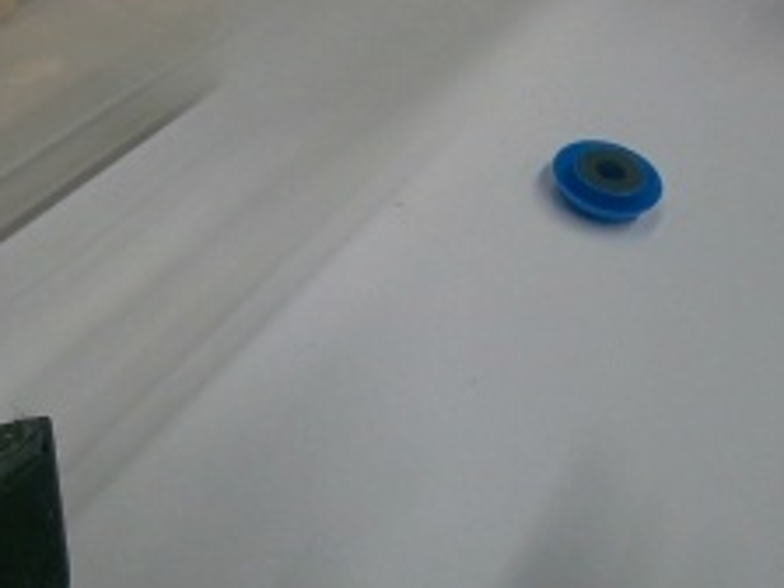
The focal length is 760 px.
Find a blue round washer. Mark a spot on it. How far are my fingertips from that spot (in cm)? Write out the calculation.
Where the fingertips would meet: at (428, 446), depth ~ 11.4 cm
Blue round washer: at (607, 180), depth ~ 20.5 cm
Forward = object depth - fingertip depth = 20.5 - 11.4 = 9.1 cm
Right of the fingertips ~ 5.6 cm
Down from the fingertips ~ -6.6 cm
Distance = sqrt(forward**2 + right**2 + down**2) = sqrt(9.1**2 + 5.6**2 + (-6.6)**2) = 12.6 cm
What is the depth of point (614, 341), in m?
0.180
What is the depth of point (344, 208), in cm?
19.7
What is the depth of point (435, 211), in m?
0.200
